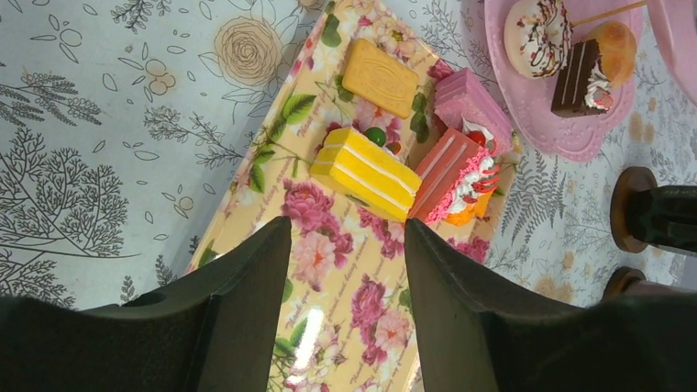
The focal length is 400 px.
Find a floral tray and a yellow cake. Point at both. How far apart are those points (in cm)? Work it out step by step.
Floral tray: at (345, 282), depth ≈ 26.3 cm
Yellow cake: at (356, 167), depth ≈ 23.2 cm
Offset across the image ≈ 7.6 cm
Depth offset = 26.3 - 23.2 = 3.1 cm
Straight-line distance = sqrt(offset across the image^2 + depth offset^2) = sqrt(7.6^2 + 3.1^2) = 8.2 cm
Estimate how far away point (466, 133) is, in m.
0.28
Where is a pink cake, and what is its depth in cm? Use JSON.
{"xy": [467, 103], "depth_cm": 27.1}
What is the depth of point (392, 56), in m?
0.28
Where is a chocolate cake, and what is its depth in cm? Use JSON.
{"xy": [582, 98], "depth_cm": 36.2}
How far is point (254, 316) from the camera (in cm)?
9.4
